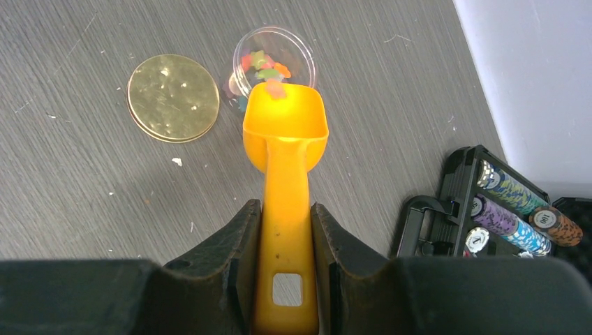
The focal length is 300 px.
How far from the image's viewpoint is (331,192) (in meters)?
0.37

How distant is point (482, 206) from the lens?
401 millimetres

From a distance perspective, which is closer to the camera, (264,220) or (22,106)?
(264,220)

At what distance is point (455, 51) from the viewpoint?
49.6 centimetres

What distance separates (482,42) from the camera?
52.0 cm

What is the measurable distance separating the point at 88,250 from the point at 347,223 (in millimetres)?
271

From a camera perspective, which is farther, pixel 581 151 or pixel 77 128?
pixel 581 151

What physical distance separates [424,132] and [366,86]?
0.12 metres

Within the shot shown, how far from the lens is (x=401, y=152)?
0.42 metres

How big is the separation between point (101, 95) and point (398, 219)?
0.37 meters

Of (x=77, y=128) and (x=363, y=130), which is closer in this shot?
(x=77, y=128)

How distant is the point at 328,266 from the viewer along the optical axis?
0.242ft

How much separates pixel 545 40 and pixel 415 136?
0.828 ft

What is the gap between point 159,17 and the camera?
292 millimetres

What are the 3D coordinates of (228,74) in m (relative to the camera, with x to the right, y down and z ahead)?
(-0.068, -0.103, 0.320)

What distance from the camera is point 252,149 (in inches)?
7.77

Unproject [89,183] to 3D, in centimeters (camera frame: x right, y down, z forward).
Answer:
(-17.5, 1.0, 25.8)

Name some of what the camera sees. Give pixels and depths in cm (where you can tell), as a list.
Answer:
- orange scoop (286, 129): 21.4 cm
- clear jar (241, 49)
